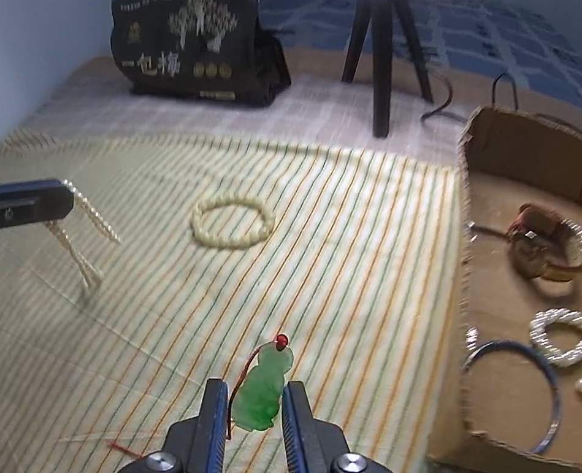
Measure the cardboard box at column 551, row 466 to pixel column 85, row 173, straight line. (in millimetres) approximately 433 millimetres
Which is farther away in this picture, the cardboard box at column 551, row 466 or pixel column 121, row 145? pixel column 121, row 145
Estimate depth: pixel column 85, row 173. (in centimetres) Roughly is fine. approximately 35 centimetres
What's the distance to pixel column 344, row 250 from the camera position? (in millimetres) approximately 257 millimetres
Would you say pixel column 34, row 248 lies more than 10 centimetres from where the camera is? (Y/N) Y
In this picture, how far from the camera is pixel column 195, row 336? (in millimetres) approximately 217 millimetres
